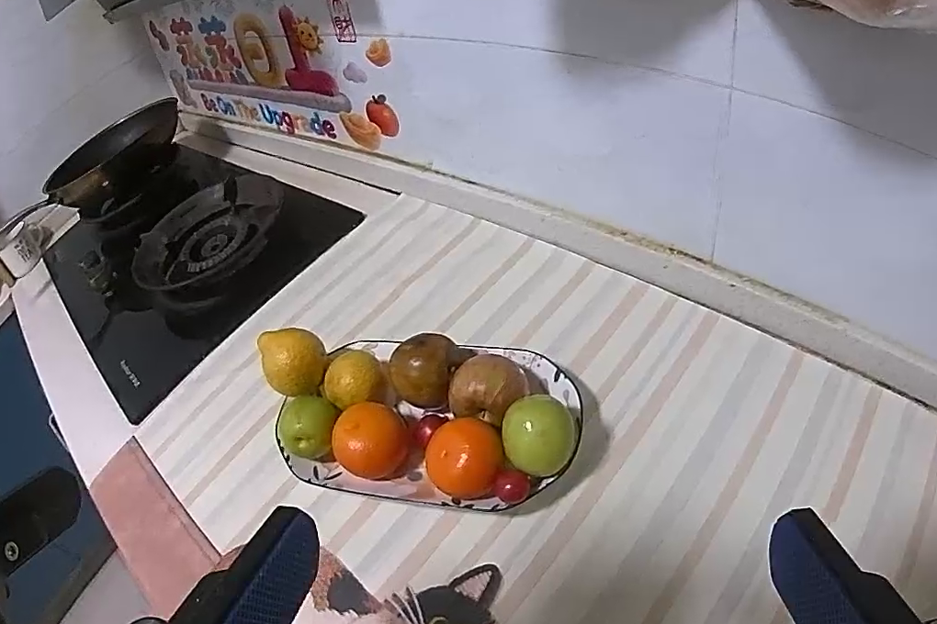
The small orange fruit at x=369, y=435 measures 6 cm across.
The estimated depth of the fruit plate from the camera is 50 cm.
